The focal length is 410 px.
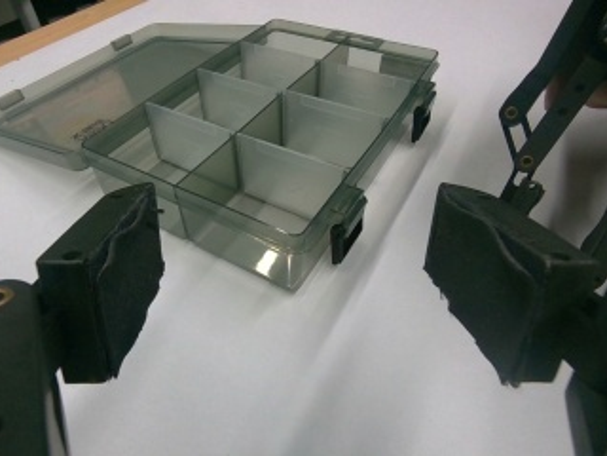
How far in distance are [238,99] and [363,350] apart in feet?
0.557

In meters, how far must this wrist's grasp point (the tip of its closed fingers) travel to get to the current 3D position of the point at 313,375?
0.080

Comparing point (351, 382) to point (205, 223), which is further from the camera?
point (205, 223)

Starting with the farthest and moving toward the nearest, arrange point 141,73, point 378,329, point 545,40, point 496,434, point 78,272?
point 545,40 → point 141,73 → point 378,329 → point 496,434 → point 78,272

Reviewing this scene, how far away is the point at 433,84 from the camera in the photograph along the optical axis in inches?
10.51

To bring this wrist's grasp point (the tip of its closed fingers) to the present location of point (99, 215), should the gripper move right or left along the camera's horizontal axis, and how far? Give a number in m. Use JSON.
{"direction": "left", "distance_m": 0.042}

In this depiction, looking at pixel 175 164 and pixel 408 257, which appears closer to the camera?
pixel 408 257

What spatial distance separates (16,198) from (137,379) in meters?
0.148

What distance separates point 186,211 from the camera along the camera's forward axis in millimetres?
192

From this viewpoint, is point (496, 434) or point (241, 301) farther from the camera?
point (241, 301)

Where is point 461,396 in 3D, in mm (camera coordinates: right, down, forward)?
(61, 65, 165)

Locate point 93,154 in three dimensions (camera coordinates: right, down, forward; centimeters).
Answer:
(-10.3, -3.6, 19.4)

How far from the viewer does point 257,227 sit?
16.8cm

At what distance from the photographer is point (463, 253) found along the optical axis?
0.094 m

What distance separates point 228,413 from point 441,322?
99mm

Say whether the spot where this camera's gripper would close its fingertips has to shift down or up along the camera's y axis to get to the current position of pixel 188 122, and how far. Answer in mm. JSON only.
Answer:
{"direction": "up", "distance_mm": 60}

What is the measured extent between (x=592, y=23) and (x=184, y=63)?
0.963 feet

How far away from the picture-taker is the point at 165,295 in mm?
191

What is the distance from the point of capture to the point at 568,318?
76 millimetres

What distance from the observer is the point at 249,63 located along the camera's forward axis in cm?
29.5

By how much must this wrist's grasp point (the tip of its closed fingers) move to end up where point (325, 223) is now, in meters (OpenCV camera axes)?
(0.009, -0.004, 0.066)

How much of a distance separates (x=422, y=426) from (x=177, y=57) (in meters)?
0.347

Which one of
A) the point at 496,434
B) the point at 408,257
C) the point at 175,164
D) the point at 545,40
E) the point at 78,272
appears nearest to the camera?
the point at 78,272

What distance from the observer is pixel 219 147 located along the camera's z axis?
205mm

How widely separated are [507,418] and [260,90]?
0.670 feet

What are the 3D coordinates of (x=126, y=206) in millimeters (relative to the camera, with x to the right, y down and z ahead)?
(-39, -5, 87)

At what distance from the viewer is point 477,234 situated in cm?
9.0
